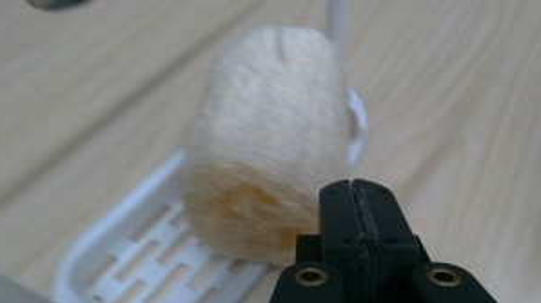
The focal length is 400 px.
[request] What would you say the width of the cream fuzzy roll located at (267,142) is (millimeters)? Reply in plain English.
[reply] To fit around the cream fuzzy roll located at (267,142), the fingers should spread 59 millimeters.
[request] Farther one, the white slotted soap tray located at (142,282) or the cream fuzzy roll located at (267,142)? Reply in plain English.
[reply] Looking at the white slotted soap tray located at (142,282) and the cream fuzzy roll located at (267,142), the one further back is the white slotted soap tray.
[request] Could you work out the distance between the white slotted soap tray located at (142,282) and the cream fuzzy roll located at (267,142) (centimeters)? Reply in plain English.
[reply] The distance separating the white slotted soap tray located at (142,282) and the cream fuzzy roll located at (267,142) is roughly 8.7 centimeters.
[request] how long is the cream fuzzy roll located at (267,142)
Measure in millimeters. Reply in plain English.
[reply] Measured end to end, the cream fuzzy roll located at (267,142) is approximately 97 millimeters.
